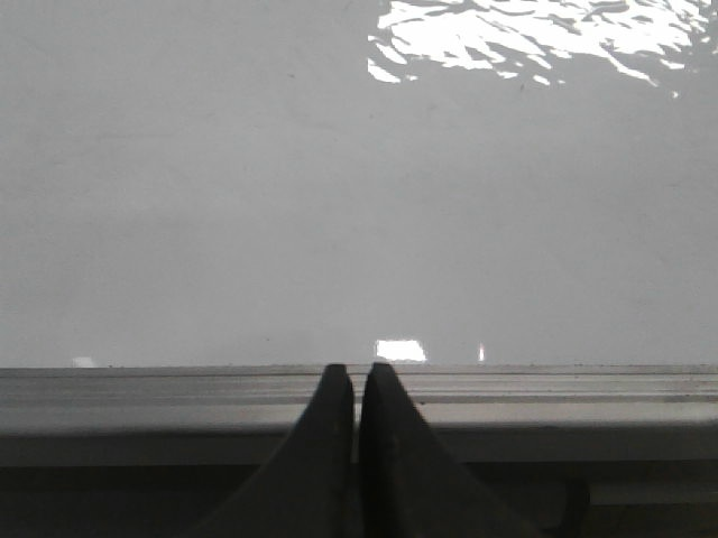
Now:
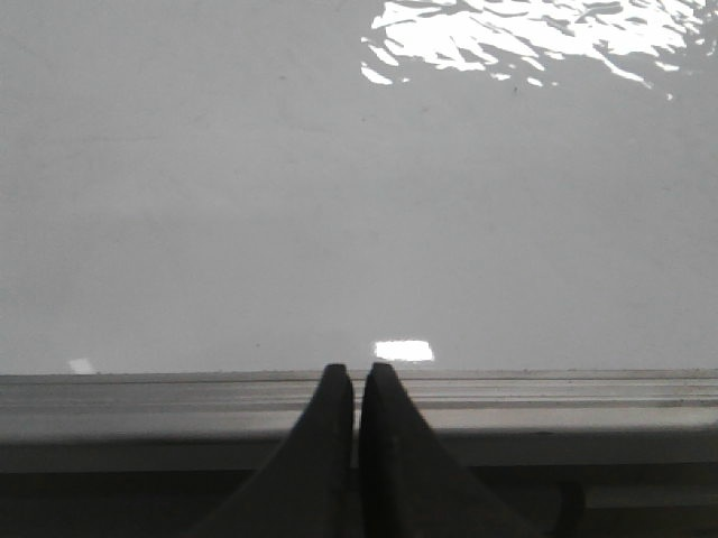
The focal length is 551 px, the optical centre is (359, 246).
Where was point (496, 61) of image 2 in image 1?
[503, 59]
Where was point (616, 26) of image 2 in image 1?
[622, 24]
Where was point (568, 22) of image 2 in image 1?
[574, 21]
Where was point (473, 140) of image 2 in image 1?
[480, 137]
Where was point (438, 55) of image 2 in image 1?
[445, 53]
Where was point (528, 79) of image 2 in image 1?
[535, 77]
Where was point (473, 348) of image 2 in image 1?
[480, 343]
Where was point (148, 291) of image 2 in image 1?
[158, 286]
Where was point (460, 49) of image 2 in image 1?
[467, 48]
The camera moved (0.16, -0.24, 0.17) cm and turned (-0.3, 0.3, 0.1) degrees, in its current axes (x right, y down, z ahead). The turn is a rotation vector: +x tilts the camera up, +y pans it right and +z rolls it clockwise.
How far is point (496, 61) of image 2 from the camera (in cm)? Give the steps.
In image 1: (503, 59)
Lens distortion: small
Corrected for the turn = (503, 59) rotated by (0.3, -0.3, -0.1) degrees = (500, 56)
Shift in y = 56 - 61 = -5 px, too small to triangulate
Depth ≈ 18.7 cm
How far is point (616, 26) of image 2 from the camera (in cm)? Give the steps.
In image 1: (622, 24)
Lens distortion: small
Corrected for the turn = (622, 24) rotated by (0.3, -0.3, -0.1) degrees = (619, 21)
Shift in y = 21 - 26 = -5 px, too small to triangulate
Depth ≈ 19.1 cm
